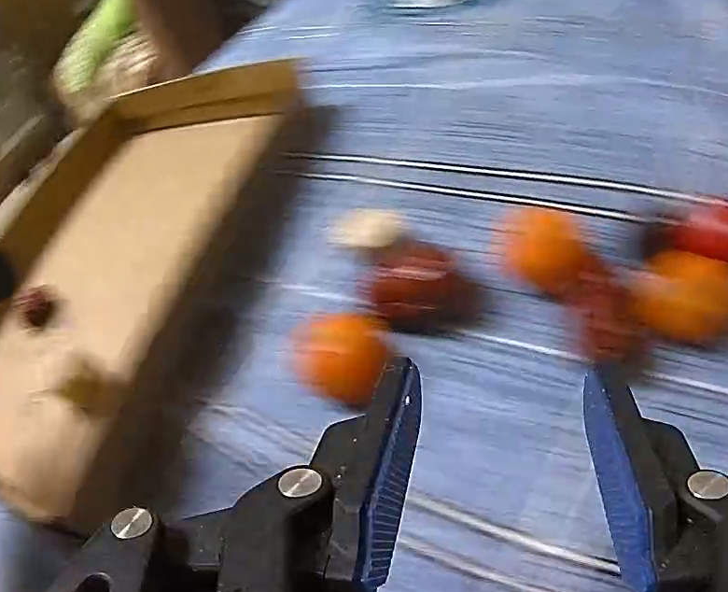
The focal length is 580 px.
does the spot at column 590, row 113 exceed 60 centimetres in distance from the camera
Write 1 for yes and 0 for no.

0

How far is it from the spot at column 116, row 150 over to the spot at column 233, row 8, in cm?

124.8

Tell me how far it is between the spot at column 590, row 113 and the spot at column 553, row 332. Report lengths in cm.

13.1

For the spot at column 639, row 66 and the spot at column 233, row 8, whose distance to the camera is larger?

spot at column 233, row 8

